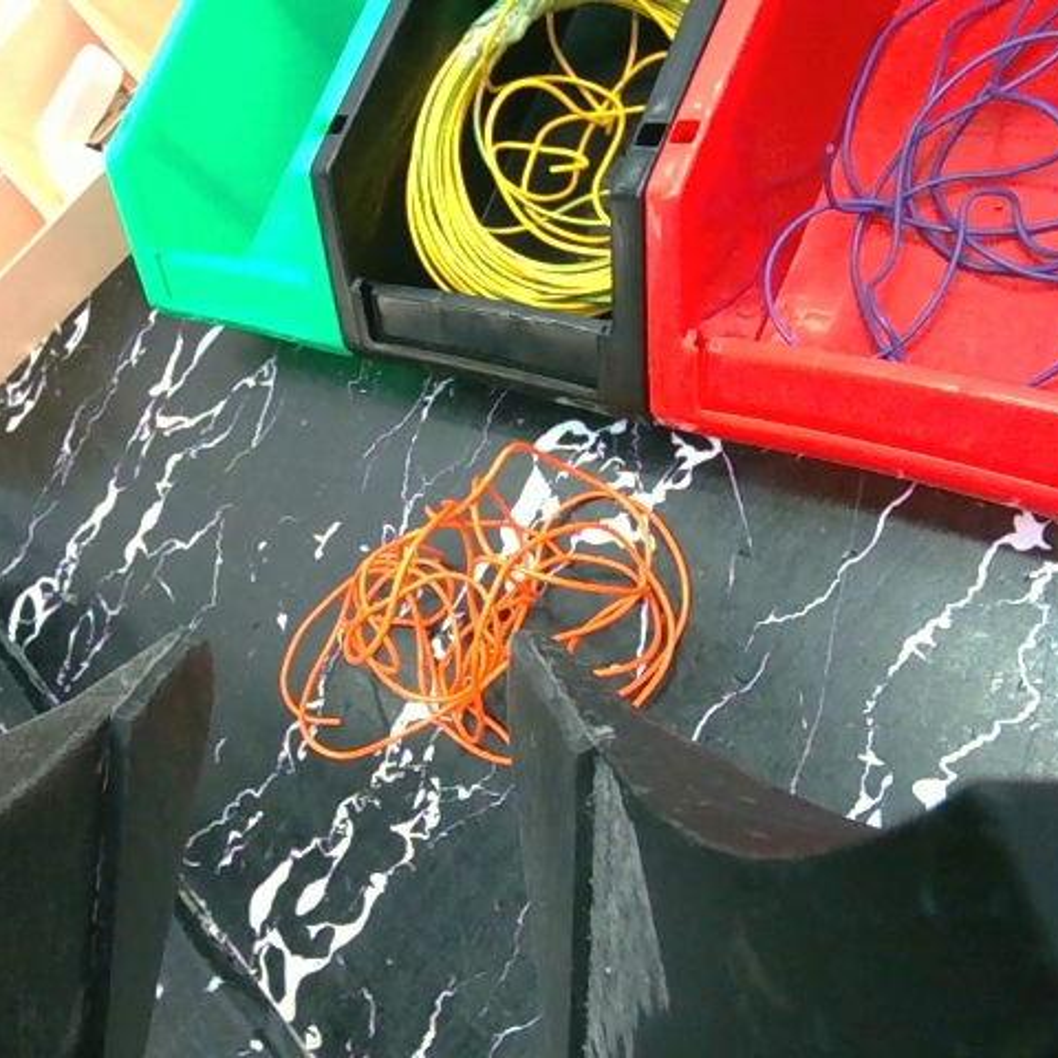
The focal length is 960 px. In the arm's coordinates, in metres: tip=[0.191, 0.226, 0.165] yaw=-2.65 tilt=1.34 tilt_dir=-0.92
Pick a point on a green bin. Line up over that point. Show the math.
Green bin: at (228, 115)
Going straight down, the gripper lands at: (671, 784)
Gap right in the image: about -0.136 m
Gap up in the image: about 0.286 m
Image right, in the arm's axes = (cos(yaw), sin(yaw)) = (cos(-2.65), sin(-2.65)) = (-0.882, -0.472)
Image up, in the arm's axes = (-sin(yaw), cos(yaw)) = (0.472, -0.882)
Move = gap right * image right + gap up * image up = -0.136 * (-0.882, -0.472) + 0.286 * (0.472, -0.882) = (0.255, -0.188) m
Goal = tip + move = (0.191, 0.226) + (0.255, -0.188) = (0.446, 0.038) m
Distance to move = sqrt(0.255^2 + (-0.188)^2) = 0.317 m
Lined up before the move (within 0.02 m)? 0.317 >= 0.02, so no
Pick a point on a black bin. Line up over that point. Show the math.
Black bin: at (567, 358)
Going straight down, the gripper lands at: (671, 784)
Gap right in the image: about -0.002 m
Gap up in the image: about 0.118 m
Image right, in the arm's axes = (cos(yaw), sin(yaw)) = (cos(-2.65), sin(-2.65)) = (-0.882, -0.472)
Image up, in the arm's axes = (-sin(yaw), cos(yaw)) = (0.472, -0.882)
Move = gap right * image right + gap up * image up = -0.002 * (-0.882, -0.472) + 0.118 * (0.472, -0.882) = (0.057, -0.103) m
Goal = tip + move = (0.191, 0.226) + (0.057, -0.103) = (0.248, 0.123) m
Distance to move = sqrt(0.057^2 + (-0.103)^2) = 0.118 m
Lined up before the move (within 0.02 m)? 0.118 >= 0.02, so no
